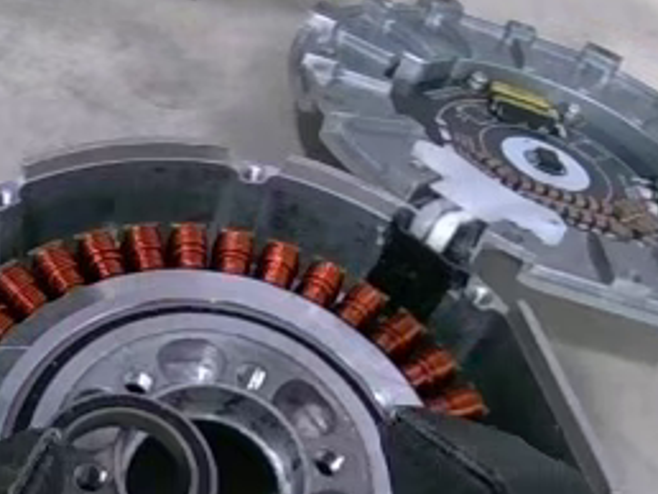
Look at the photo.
**From the camera, how far is point (633, 156)?
[A] 22.3 in [B] 7.4 in [C] 12.8 in**
B

**Give me the depth of point (526, 253).
[A] 2.8 in [B] 5.4 in**
B

**Tell me the distance from the viewpoint to point (52, 103).
[A] 6.7 in [B] 12.5 in [C] 23.6 in [D] 44.4 in**
A

**how far apart point (52, 103) and point (337, 179)
[A] 4.5 in [B] 2.3 in**
B

